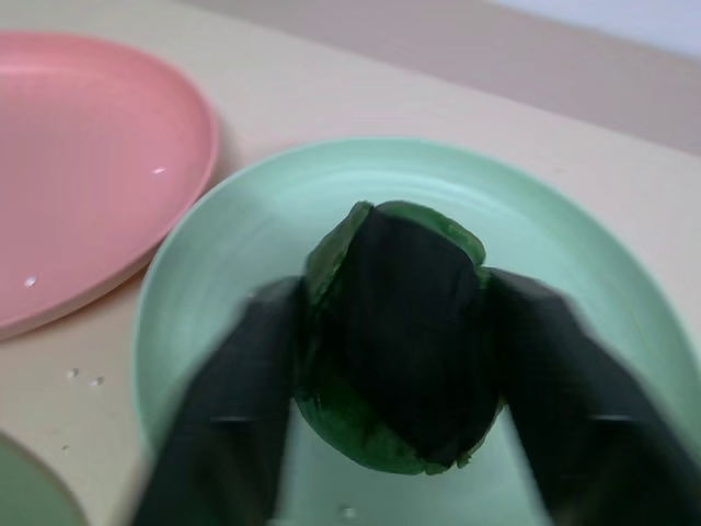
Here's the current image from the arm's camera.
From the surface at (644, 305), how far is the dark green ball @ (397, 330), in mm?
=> The distance is about 142 millimetres.
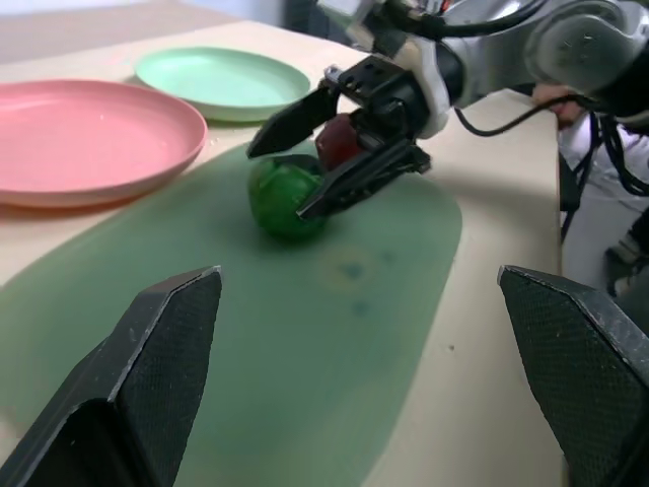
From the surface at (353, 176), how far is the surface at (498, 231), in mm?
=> The distance is about 154 millimetres.
